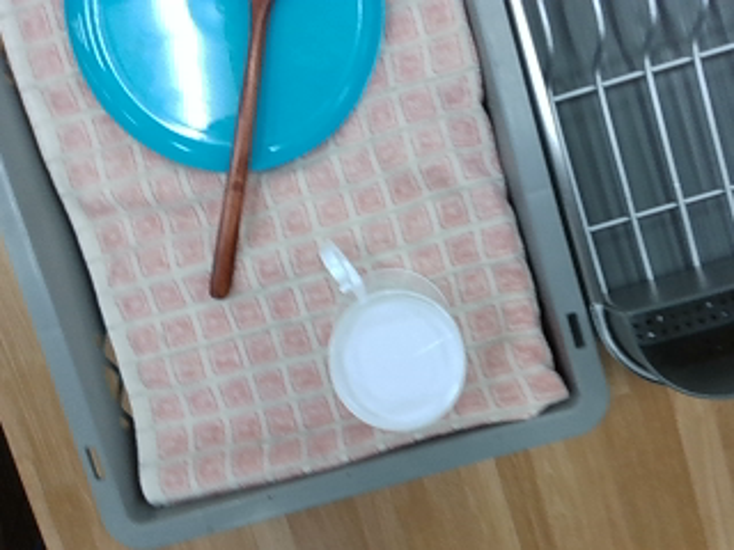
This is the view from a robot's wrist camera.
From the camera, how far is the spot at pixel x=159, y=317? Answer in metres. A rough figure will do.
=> 0.42 metres
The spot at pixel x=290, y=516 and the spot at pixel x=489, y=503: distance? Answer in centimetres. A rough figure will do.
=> 15 centimetres
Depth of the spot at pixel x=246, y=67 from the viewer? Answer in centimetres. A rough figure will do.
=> 39 centimetres
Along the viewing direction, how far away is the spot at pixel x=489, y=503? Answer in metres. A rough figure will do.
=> 0.52 metres
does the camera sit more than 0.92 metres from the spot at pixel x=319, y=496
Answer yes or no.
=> no
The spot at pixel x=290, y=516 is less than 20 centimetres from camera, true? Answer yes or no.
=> no
